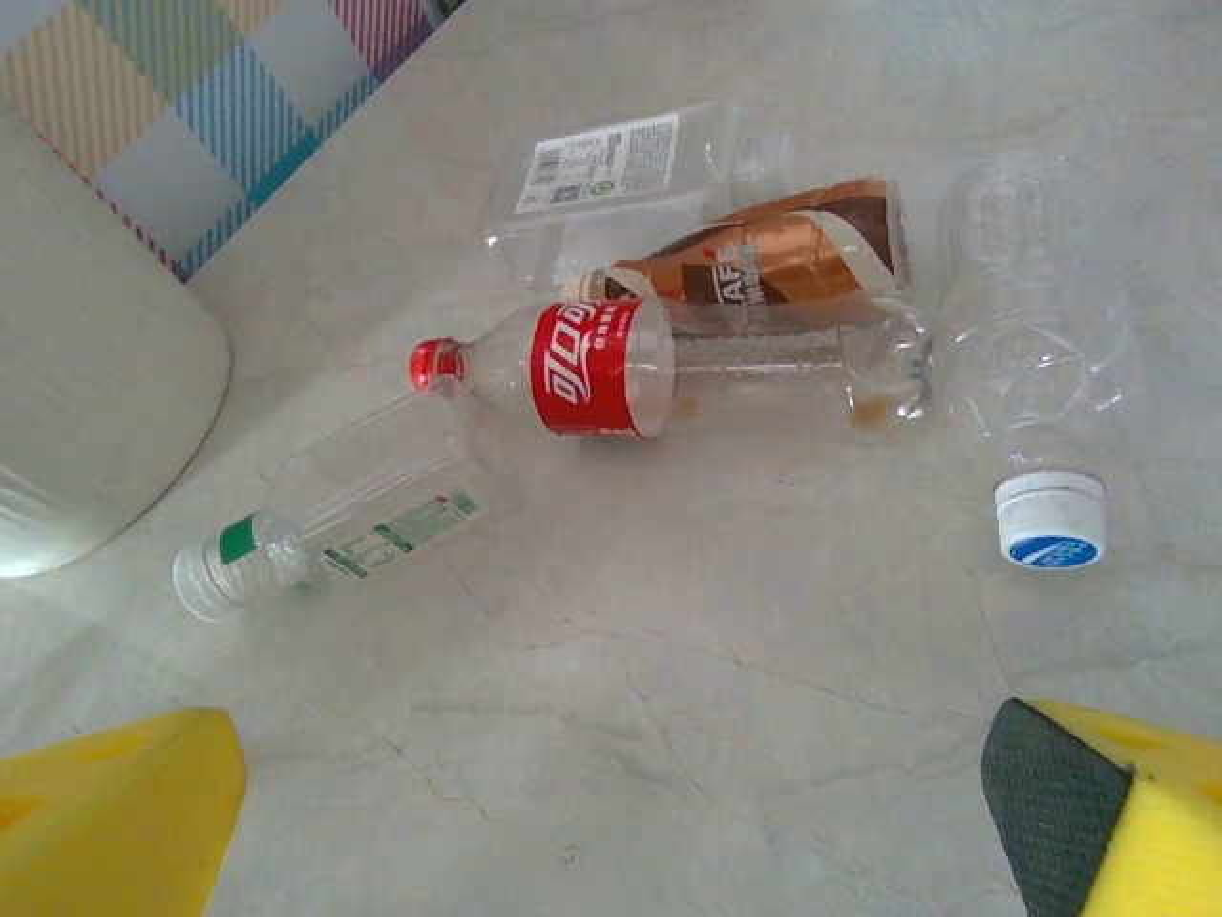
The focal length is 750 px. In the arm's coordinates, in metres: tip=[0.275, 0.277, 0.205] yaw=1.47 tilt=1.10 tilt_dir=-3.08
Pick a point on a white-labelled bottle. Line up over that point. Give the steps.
White-labelled bottle: at (1037, 381)
Spot straight below the gripper: (795, 894)
Offset right in the picture ≈ 0.108 m
Offset up in the picture ≈ 0.140 m
Picture right, in the arm's axes = (cos(yaw), sin(yaw)) = (cos(1.47), sin(1.47)) = (0.101, 0.995)
Picture up, in the arm's axes = (-sin(yaw), cos(yaw)) = (-0.995, 0.101)
Move = offset right × picture right + offset up × picture up = 0.108 × (0.101, 0.995) + 0.140 × (-0.995, 0.101) = (-0.128, 0.122) m
New position = tip + move = (0.275, 0.277) + (-0.128, 0.122) = (0.147, 0.399) m
Distance to move = √((-0.128)² + 0.122²) = 0.177 m
Already lined up (within 0.02 m)? 0.177 ≥ 0.02, so no
